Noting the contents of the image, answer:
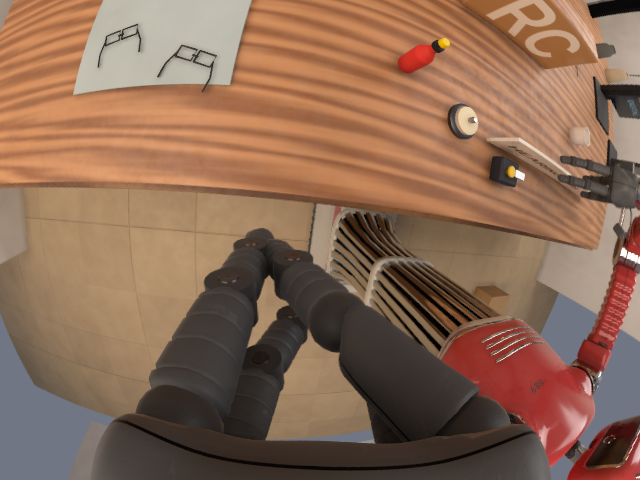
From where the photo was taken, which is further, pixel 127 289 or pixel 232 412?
pixel 127 289

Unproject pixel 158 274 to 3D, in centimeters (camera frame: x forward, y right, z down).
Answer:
(136.2, -100.7, 21.5)

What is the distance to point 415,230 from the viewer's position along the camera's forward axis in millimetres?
1634

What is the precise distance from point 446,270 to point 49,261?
3075mm

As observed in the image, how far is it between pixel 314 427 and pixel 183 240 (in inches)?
84.31

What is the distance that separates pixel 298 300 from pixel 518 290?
303.9cm

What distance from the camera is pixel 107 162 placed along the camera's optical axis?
0.441 m

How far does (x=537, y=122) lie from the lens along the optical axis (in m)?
0.650

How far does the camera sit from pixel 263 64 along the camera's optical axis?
46.2 cm

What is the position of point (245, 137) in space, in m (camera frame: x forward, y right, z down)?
(0.505, -0.161, -0.221)

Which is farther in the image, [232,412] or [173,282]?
[173,282]

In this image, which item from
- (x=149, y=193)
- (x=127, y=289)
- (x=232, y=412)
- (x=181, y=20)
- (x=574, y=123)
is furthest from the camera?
(x=127, y=289)

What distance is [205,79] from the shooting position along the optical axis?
1.439 feet

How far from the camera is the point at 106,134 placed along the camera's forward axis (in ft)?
1.378

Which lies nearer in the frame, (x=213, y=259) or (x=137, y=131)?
(x=137, y=131)

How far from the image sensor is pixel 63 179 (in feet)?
1.354

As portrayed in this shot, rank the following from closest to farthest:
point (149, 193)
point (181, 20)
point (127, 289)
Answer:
point (181, 20), point (149, 193), point (127, 289)

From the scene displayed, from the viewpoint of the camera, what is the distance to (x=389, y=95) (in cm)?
53.7

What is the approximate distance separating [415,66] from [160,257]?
155.9cm

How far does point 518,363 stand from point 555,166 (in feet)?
2.180

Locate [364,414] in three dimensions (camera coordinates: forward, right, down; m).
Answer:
(2.154, 0.454, 1.780)

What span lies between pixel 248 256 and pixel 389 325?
0.061 meters

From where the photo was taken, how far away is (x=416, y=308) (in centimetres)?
60.8
